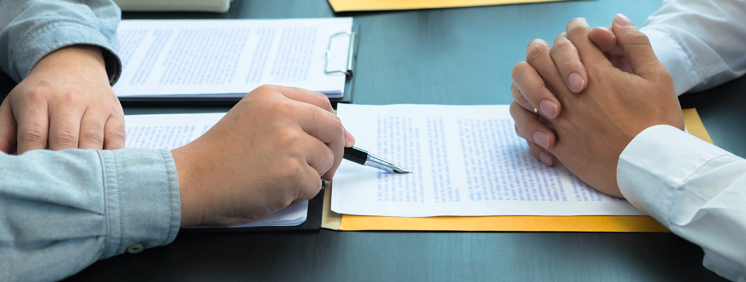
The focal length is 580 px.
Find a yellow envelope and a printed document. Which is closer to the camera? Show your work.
Yellow envelope: at (507, 222), depth ≈ 46.2 cm
Printed document: at (454, 166), depth ≈ 51.9 cm
Compare the depths: 46.2 < 51.9
Answer: yellow envelope
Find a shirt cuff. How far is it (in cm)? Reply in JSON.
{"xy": [661, 167], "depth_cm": 45.5}
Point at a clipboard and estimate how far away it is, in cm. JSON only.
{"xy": [236, 99], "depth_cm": 60.9}
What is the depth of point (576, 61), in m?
0.511
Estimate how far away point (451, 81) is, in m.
0.646
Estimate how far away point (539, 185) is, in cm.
50.0
